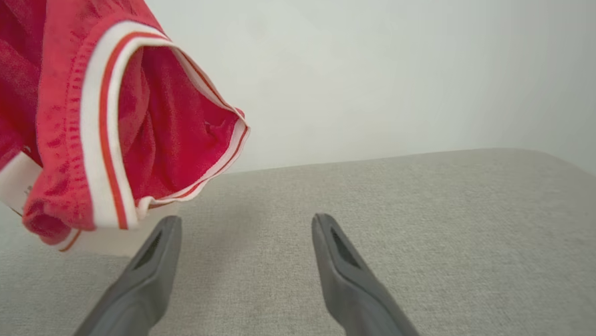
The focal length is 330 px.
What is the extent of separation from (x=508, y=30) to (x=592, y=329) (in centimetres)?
54.3

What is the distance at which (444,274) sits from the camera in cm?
25.5

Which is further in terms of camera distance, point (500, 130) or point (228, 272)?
point (500, 130)

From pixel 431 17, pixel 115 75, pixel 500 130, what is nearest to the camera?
pixel 115 75

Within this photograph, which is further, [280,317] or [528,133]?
[528,133]

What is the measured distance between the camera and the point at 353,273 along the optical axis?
8.5cm

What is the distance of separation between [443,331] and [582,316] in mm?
92

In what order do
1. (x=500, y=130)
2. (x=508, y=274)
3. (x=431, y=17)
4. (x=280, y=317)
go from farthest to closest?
(x=500, y=130)
(x=431, y=17)
(x=508, y=274)
(x=280, y=317)

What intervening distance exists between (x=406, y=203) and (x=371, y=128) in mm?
327

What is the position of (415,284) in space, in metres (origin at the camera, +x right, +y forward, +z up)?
(0.089, 0.248, -0.088)

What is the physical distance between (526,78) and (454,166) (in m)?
0.33

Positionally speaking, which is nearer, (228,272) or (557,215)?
(228,272)

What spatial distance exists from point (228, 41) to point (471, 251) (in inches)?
19.88

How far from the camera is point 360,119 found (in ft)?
2.14

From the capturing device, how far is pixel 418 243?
292 mm

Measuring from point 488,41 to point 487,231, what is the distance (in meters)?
0.44

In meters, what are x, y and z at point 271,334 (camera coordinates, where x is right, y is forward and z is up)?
(-0.018, 0.214, -0.116)

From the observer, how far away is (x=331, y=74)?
62.3cm

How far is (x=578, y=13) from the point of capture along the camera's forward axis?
604 millimetres

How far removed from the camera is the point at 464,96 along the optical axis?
64.5 cm

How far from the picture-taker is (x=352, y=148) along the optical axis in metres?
0.67

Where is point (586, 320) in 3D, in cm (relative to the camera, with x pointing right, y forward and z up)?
(18.8, 21.4, -9.8)

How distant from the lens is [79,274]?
27.7 cm
